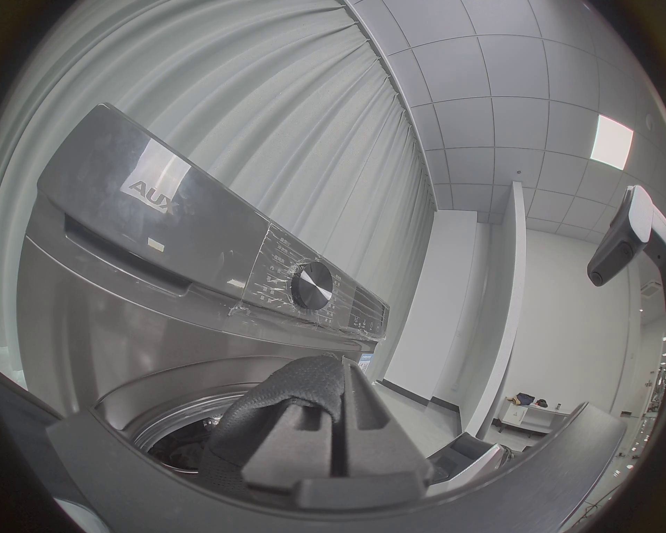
| Distance (the spot at column 195, row 371, the spot at column 454, row 386) (cm) | 290 |
| the spot at column 378, row 166 distance from lens (cm) | 128 |
| additional distance the spot at column 371, row 181 beyond the spot at column 195, row 371 (cm) | 108 |
| the spot at column 283, row 234 depth from viewpoint (cm) | 20 |
| the spot at column 418, row 371 depth (from camera) (cm) | 209 |
